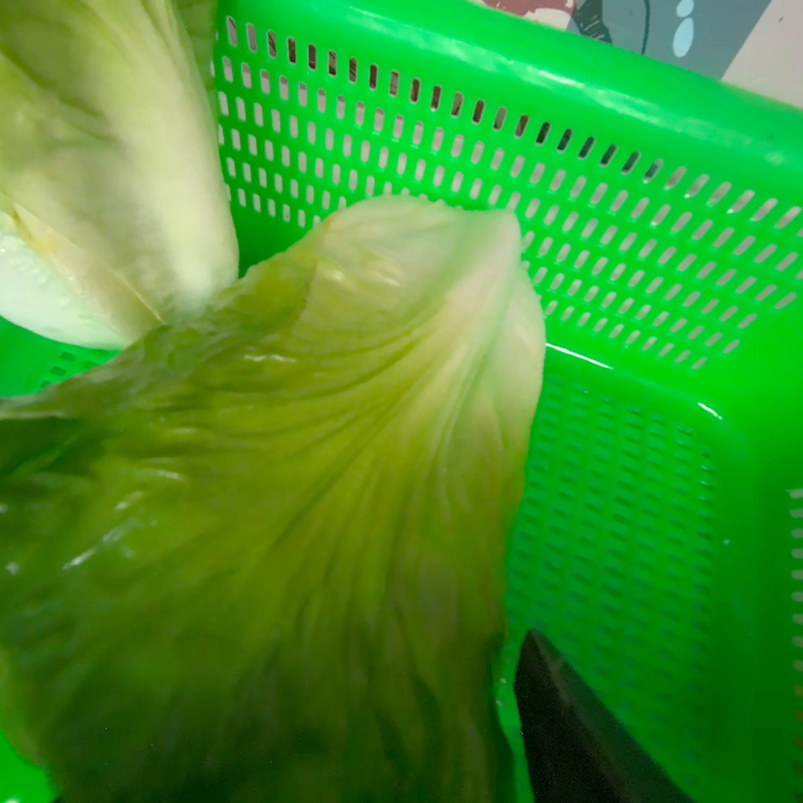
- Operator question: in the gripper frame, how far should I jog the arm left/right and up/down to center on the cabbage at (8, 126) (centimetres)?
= left by 8.3, then up by 9.3
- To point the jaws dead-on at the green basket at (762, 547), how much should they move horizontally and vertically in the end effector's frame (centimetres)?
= right by 15.4, then down by 4.1
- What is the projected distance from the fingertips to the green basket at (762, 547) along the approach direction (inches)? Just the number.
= 2.9
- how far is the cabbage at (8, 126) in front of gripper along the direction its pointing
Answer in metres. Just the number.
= 0.053
